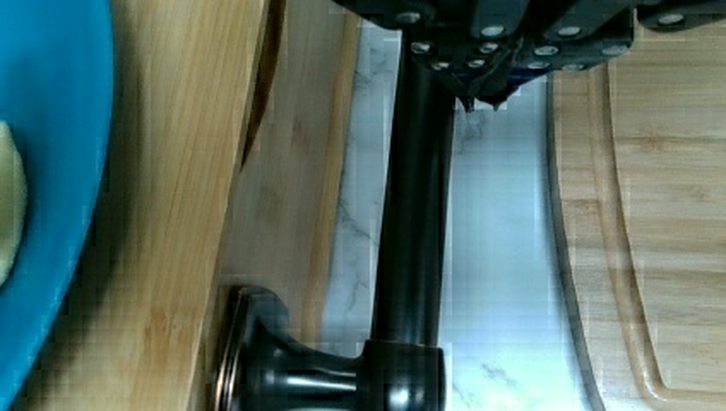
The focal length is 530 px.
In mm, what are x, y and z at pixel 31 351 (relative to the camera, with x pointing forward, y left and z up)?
(107, 69, -31)

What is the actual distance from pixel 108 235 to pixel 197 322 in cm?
3.3

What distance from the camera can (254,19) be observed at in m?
0.15

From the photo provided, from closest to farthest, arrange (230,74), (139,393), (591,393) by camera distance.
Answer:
(139,393) → (230,74) → (591,393)

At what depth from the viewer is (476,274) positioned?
238mm

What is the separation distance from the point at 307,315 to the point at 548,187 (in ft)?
0.41

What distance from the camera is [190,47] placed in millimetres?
148

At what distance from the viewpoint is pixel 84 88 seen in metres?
0.13

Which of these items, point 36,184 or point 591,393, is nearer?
point 36,184

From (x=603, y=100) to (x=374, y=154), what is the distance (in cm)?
10.7

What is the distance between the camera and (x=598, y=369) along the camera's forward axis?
207 mm

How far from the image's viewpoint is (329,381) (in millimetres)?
129

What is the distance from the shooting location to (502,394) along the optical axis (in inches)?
8.73

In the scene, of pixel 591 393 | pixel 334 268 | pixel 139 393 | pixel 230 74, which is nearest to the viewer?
pixel 139 393

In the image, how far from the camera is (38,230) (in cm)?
12.4

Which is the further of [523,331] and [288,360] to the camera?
[523,331]

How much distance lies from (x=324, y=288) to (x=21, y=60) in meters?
0.14

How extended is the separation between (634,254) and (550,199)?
0.04m

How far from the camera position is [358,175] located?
0.26 metres

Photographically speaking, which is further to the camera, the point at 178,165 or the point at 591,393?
the point at 591,393

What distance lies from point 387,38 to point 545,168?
10.2 cm

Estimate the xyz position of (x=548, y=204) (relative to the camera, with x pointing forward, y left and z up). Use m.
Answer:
(0.243, -0.081, -0.002)

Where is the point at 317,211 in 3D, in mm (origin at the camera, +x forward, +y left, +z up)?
(237, 24, -5)
